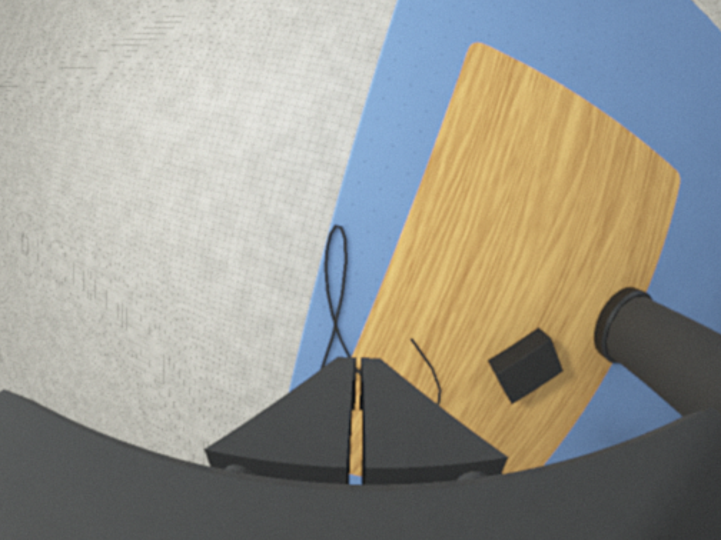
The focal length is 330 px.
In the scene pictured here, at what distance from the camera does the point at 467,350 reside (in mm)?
309

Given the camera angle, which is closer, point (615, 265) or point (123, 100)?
point (615, 265)

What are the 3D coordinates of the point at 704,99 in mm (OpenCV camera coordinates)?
(468, -215, 224)

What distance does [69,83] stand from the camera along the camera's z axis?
32.21 inches

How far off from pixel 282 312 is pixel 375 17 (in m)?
0.952

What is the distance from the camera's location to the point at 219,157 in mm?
896

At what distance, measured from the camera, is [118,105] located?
84.9cm

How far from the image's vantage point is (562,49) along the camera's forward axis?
9.14 inches

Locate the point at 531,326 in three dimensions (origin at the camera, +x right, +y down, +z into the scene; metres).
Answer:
(0.173, 0.060, 0.302)

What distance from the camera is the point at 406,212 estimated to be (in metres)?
0.279

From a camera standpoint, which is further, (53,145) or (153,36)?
(53,145)

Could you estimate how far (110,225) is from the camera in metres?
0.957

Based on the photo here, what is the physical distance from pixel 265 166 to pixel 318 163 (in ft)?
0.518

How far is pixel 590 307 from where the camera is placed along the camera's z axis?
0.296 m

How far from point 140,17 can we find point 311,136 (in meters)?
0.863

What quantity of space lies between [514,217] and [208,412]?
1282mm
